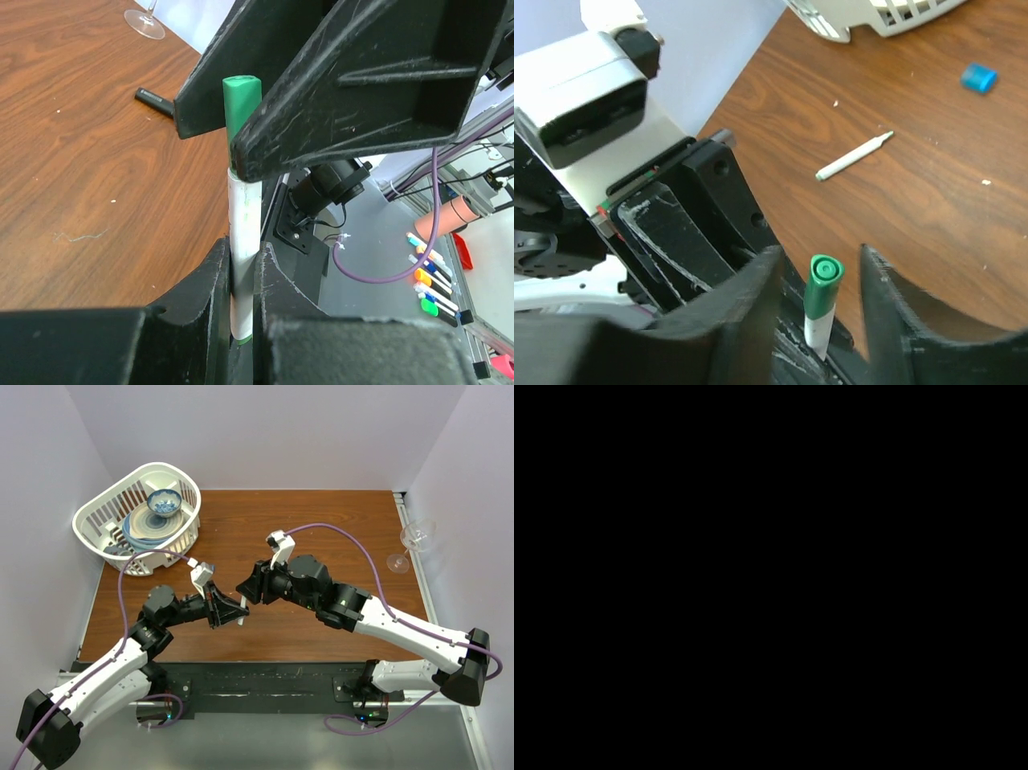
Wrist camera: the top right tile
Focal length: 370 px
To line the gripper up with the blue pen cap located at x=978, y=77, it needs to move 17.1 centimetres right.
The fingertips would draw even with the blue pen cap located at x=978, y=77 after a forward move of 28.7 centimetres.
